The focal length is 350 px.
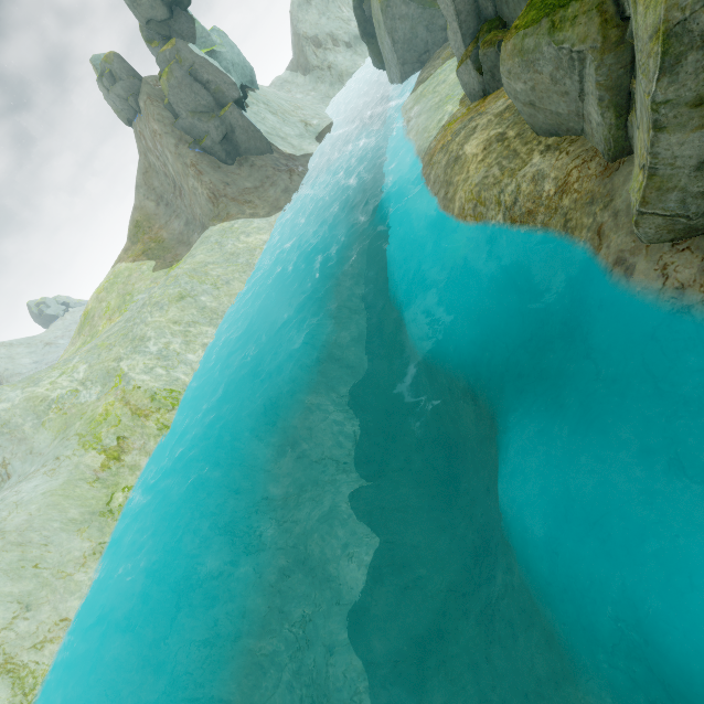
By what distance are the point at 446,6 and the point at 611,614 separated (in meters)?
19.3

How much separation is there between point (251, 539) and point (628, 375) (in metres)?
15.3

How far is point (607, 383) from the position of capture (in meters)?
7.32

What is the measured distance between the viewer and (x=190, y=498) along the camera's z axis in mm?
17158

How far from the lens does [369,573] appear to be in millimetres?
13640

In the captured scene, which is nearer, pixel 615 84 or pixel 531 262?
pixel 615 84

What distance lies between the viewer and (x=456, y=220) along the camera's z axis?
1207 centimetres

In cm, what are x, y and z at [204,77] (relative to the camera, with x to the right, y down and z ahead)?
(-1309, -2439, 3141)

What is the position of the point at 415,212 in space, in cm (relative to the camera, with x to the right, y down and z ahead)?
(285, -626, 1584)

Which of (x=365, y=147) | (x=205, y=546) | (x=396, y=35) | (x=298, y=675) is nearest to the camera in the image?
(x=298, y=675)

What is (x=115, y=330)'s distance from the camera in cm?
2621

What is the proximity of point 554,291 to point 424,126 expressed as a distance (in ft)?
46.2

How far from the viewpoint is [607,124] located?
278 inches

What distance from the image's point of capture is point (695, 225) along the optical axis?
5.18m

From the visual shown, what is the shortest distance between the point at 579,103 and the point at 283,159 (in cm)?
3370

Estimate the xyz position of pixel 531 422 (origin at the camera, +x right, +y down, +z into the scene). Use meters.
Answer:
(4.48, 1.75, 8.82)

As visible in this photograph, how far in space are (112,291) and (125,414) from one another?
20031 millimetres

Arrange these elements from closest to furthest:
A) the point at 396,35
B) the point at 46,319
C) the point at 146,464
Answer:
the point at 146,464 < the point at 396,35 < the point at 46,319

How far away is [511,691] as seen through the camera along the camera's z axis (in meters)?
9.57

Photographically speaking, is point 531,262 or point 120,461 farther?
point 120,461

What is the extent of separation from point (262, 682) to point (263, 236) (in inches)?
1080

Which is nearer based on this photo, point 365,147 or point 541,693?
point 541,693

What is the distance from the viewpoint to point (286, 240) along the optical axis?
28.5 m
